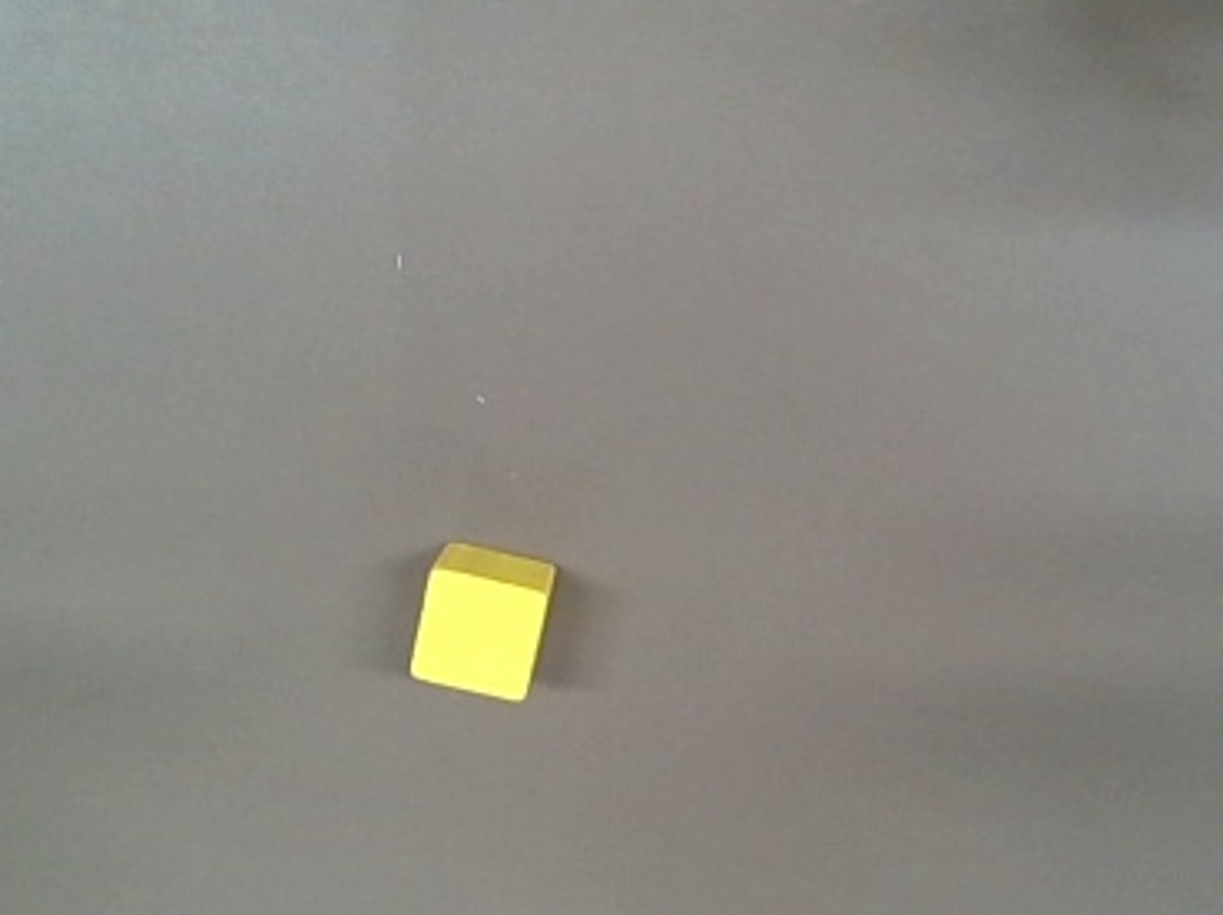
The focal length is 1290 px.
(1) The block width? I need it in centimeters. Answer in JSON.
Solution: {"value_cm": 5.1}
